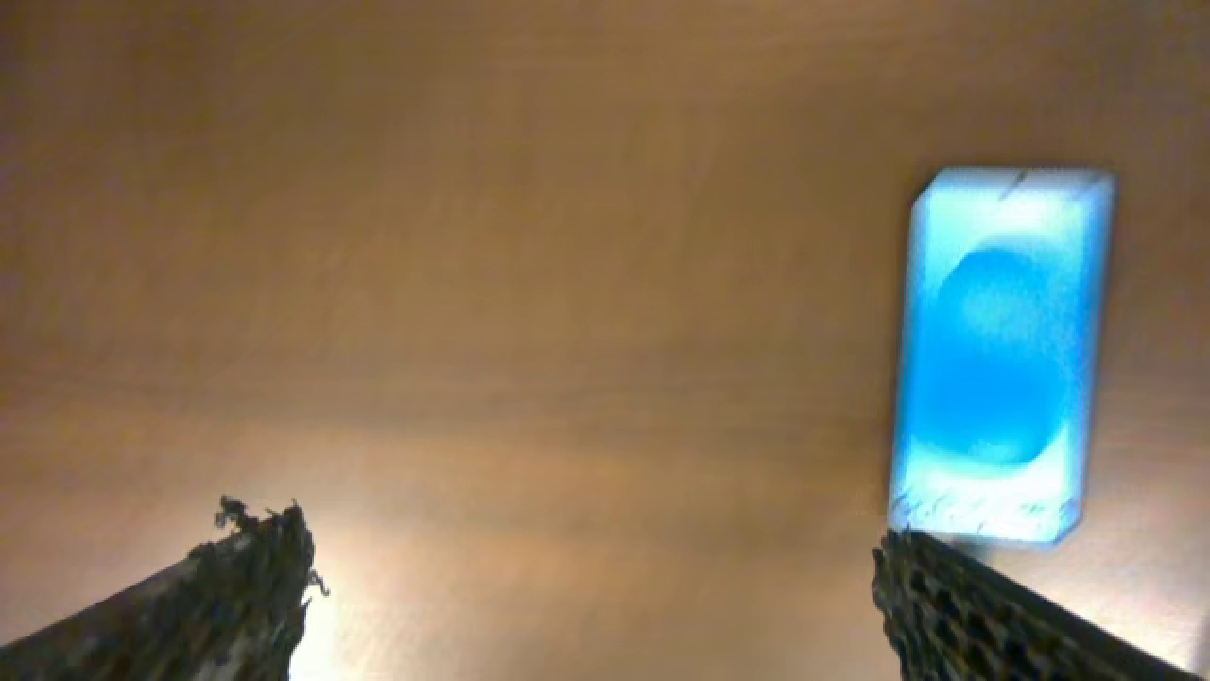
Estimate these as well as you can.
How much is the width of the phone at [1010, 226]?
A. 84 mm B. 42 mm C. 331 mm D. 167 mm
A. 84 mm
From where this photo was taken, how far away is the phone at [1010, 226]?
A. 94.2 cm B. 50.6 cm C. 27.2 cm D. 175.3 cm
C. 27.2 cm
